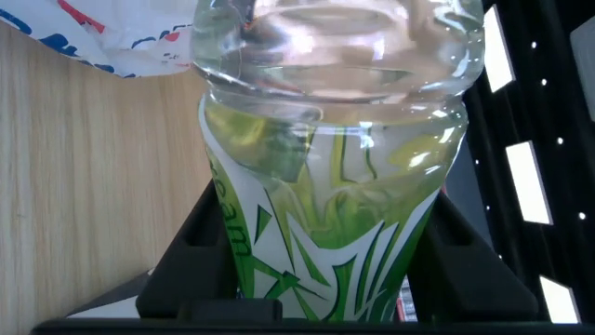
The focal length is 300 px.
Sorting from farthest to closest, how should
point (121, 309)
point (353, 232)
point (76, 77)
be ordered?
point (76, 77) → point (121, 309) → point (353, 232)

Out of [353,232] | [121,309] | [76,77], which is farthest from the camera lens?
[76,77]

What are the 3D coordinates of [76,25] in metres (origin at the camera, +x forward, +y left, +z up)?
(0.144, 0.104, 0.069)

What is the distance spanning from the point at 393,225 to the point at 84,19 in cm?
17.4

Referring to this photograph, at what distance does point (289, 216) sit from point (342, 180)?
1.5 centimetres

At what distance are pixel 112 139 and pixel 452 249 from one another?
221 millimetres

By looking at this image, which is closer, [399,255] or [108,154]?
[399,255]

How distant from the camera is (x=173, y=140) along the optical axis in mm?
292

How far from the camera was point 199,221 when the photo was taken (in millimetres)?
89

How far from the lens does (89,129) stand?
0.196 meters

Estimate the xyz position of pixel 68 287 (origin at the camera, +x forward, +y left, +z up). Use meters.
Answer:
(0.164, 0.123, -0.064)

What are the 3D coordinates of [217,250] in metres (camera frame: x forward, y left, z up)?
(0.078, 0.020, -0.021)

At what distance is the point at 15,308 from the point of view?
5.48 inches

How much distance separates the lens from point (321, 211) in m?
0.071

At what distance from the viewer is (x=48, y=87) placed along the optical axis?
0.172m

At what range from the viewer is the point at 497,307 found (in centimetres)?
6.1

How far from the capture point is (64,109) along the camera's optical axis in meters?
0.180

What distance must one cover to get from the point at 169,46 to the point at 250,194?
16.9 centimetres

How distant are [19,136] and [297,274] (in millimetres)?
165

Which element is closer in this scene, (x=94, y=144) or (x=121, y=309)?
(x=121, y=309)

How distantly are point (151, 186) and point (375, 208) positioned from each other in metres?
0.222

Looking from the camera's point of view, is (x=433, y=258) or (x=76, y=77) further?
(x=76, y=77)

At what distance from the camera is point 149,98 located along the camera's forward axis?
265mm
